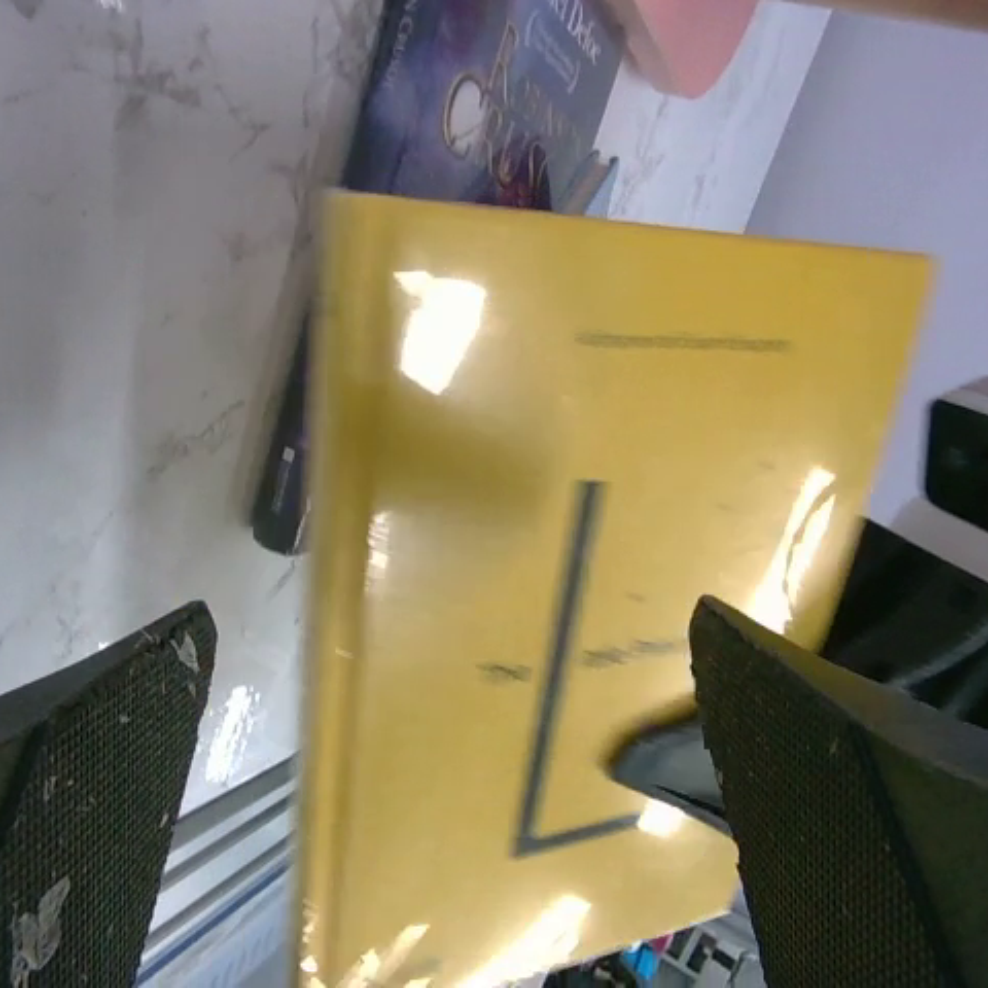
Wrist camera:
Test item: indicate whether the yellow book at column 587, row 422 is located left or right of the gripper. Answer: Right
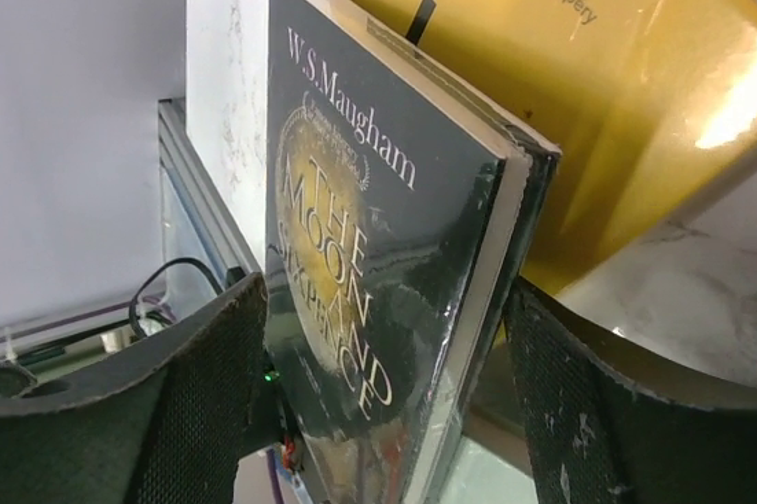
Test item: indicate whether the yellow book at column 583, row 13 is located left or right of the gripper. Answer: Right
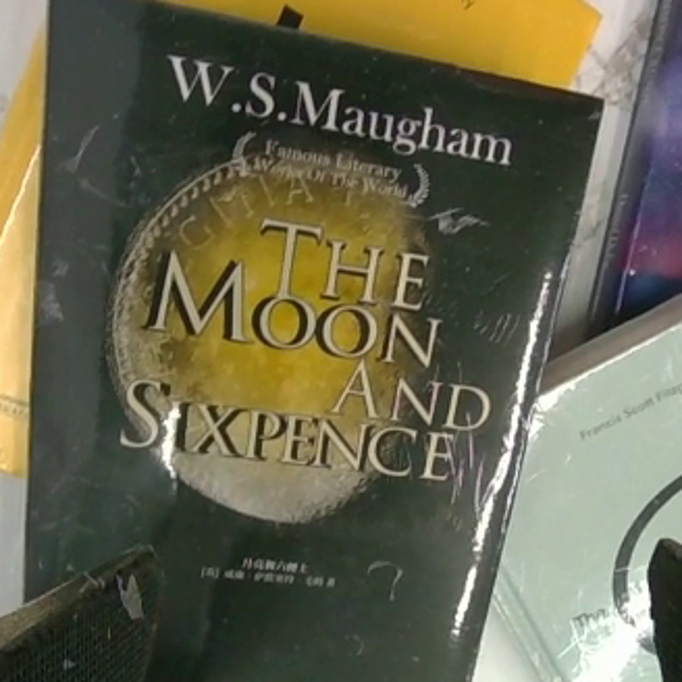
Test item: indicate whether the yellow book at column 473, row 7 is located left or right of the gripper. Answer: Right
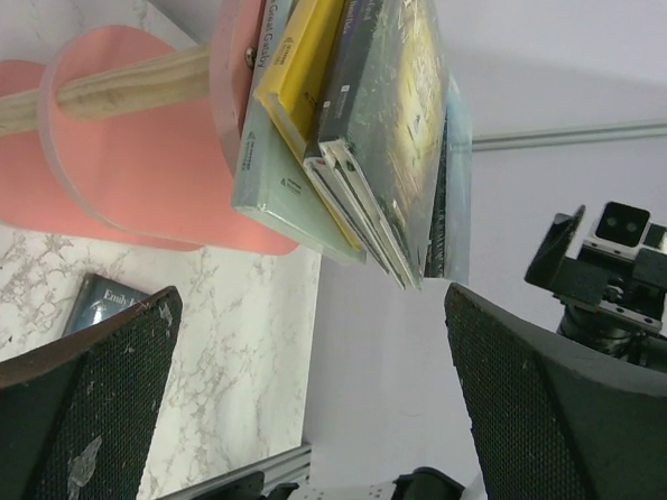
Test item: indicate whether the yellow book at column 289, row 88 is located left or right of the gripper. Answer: Left
